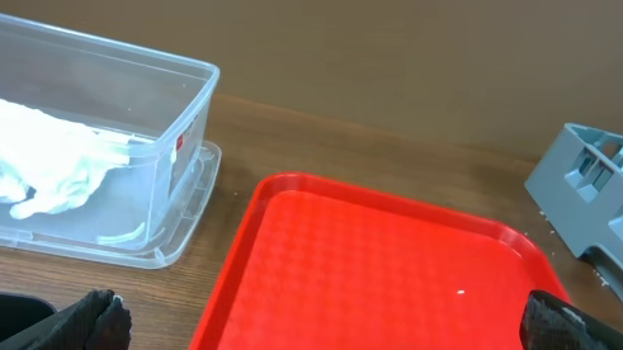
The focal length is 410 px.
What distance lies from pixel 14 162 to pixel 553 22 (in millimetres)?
641

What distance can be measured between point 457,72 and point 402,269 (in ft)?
1.126

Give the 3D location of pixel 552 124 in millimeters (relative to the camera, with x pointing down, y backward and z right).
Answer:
(-79, -629, 379)

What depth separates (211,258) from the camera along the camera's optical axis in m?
0.337

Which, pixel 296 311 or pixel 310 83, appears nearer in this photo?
pixel 296 311

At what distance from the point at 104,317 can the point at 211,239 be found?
0.271 m

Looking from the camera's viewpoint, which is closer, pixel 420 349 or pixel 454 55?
pixel 420 349

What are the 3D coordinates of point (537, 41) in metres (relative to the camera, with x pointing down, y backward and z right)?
(-0.189, -0.562, 0.319)

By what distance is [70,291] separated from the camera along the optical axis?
11.21 inches

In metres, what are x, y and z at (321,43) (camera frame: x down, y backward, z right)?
(-0.182, -0.566, 0.015)

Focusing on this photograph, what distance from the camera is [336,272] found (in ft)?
1.154

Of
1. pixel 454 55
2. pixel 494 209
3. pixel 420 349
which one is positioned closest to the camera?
pixel 420 349

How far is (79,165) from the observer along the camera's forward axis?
0.344 metres

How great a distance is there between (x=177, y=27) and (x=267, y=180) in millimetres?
283

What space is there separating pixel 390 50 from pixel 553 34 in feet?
0.756

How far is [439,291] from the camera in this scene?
358 mm

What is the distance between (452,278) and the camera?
1.231ft

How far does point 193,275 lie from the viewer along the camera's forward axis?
1.045 feet

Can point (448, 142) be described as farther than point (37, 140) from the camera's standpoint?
Yes

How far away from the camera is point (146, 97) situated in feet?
1.374

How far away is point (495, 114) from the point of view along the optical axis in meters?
0.620

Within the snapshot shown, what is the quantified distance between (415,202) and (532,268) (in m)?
0.133

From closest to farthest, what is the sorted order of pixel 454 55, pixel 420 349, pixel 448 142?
pixel 420 349, pixel 454 55, pixel 448 142
